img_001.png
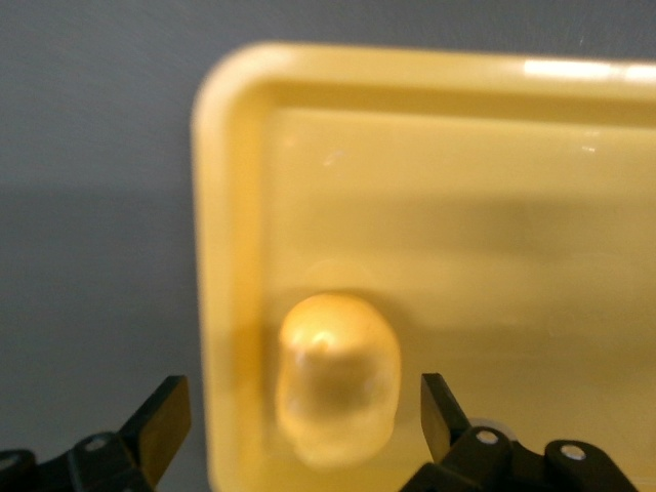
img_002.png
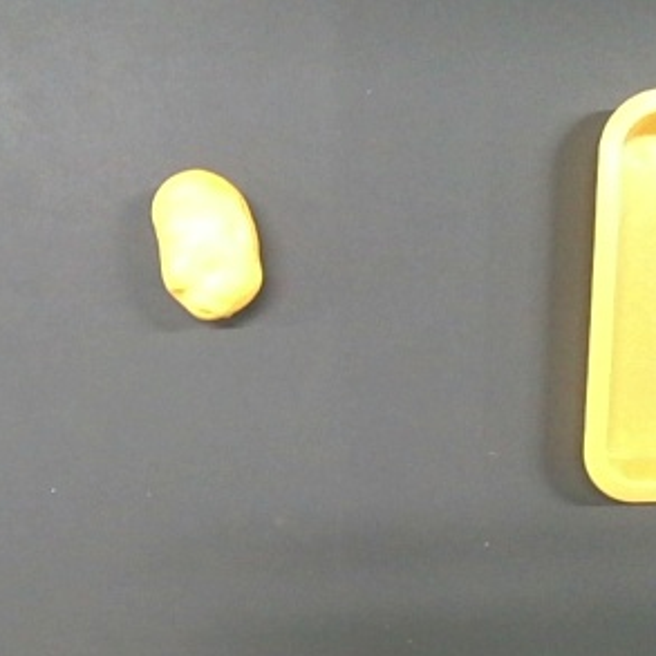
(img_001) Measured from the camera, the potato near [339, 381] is 7 inches away.
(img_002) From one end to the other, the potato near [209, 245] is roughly 4 inches.
